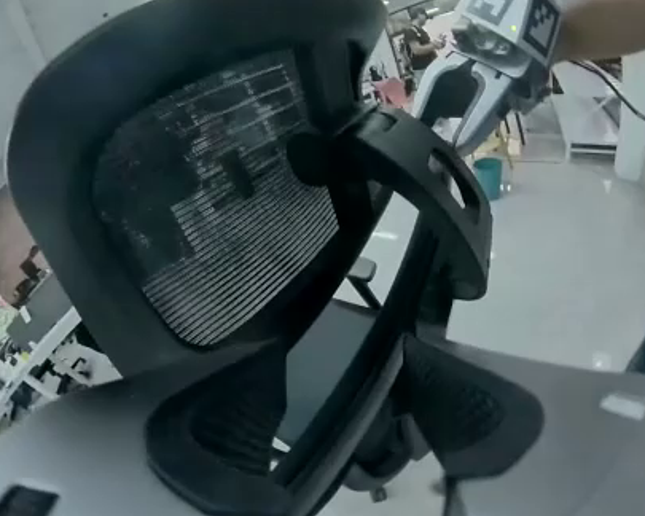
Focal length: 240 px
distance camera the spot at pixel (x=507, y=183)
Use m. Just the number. 1.64
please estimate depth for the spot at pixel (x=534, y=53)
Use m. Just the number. 0.13
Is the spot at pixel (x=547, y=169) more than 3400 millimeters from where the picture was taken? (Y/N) N
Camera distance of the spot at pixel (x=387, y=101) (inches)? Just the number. 165
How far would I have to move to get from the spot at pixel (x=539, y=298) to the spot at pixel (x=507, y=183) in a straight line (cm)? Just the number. 120
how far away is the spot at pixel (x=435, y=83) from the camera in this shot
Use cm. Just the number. 22
